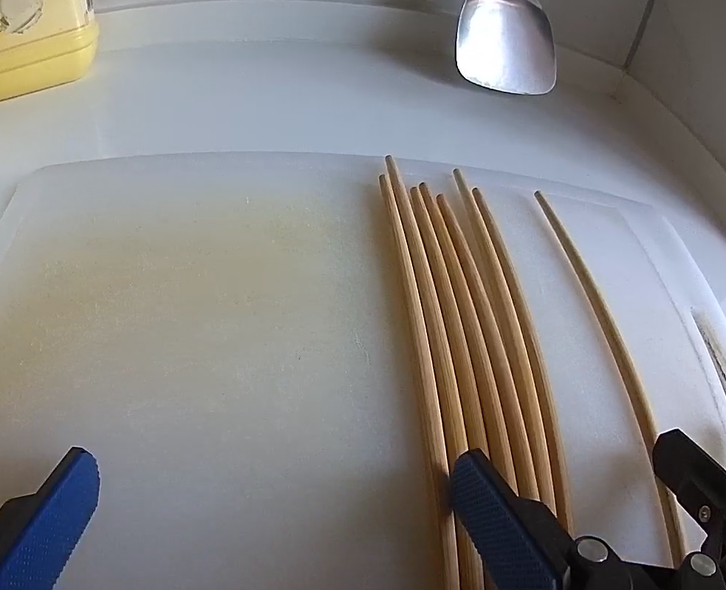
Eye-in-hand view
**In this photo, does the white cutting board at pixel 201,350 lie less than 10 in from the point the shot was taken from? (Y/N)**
Y

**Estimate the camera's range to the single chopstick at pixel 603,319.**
7 in

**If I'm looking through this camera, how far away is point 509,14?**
12 in

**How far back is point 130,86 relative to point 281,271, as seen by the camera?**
4 in

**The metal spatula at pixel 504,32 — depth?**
12 in

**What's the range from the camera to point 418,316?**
6 in

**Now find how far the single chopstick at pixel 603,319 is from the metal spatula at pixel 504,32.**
10 in

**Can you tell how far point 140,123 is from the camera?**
9 in

